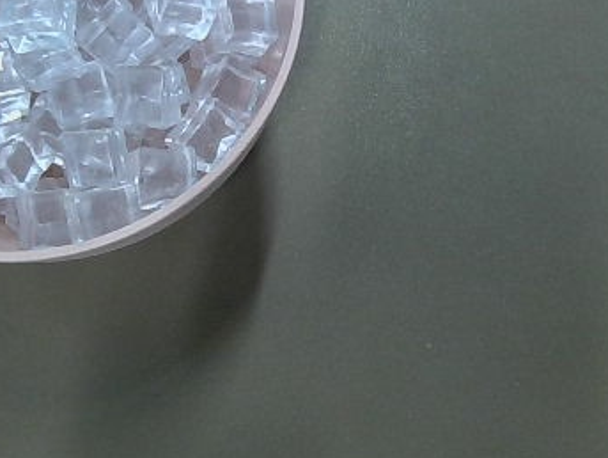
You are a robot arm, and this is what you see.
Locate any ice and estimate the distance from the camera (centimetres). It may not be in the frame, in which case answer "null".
column 50, row 64, 32 centimeters

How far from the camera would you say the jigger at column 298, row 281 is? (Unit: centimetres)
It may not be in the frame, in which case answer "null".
null

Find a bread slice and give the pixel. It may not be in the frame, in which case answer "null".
null

